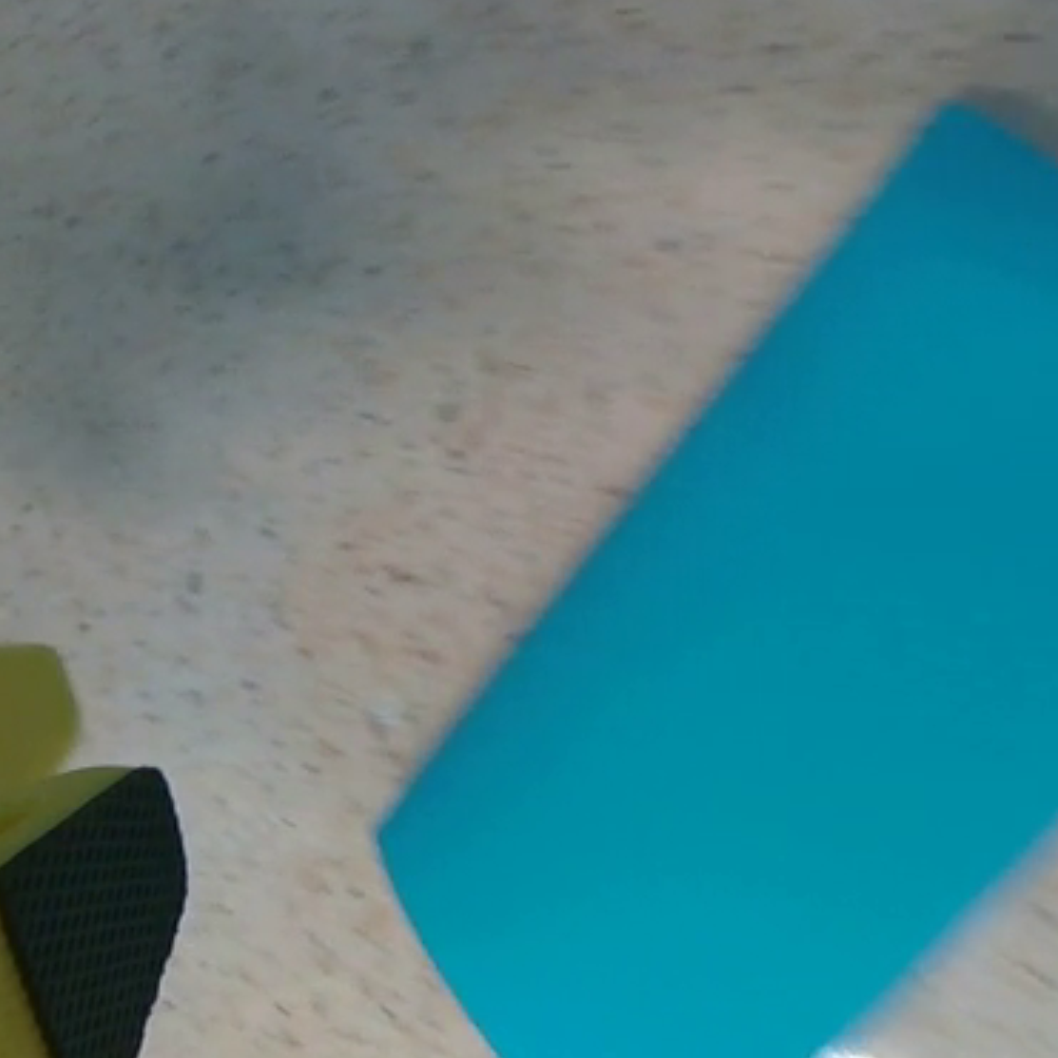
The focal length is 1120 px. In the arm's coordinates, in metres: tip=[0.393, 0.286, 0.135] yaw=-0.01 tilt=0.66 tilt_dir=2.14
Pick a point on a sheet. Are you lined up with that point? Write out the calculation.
Sheet: pixel (908, 654)
Going straight down, the gripper lands at: (928, 644)
Error right in the image: about -0.004 m
Error up in the image: about -0.002 m
Image right, in the arm's axes = (cos(yaw), sin(yaw)) = (cos(-0.01), sin(-0.01)) = (1.000, -0.010)
Image up, in the arm's axes = (-sin(yaw), cos(yaw)) = (0.010, 1.000)
Move = error right * image right + error up * image up = -0.004 * (1.000, -0.010) + (-0.002) * (0.010, 1.000) = (-0.004, -0.002) m
Goal = tip + move = (0.393, 0.286) + (-0.004, -0.002) = (0.389, 0.284) m
Length of the move = sqrt((-0.004)^2 + (-0.002)^2) = 0.004 m
Lined up (within 0.02 m)? 0.004 < 0.02, so yes
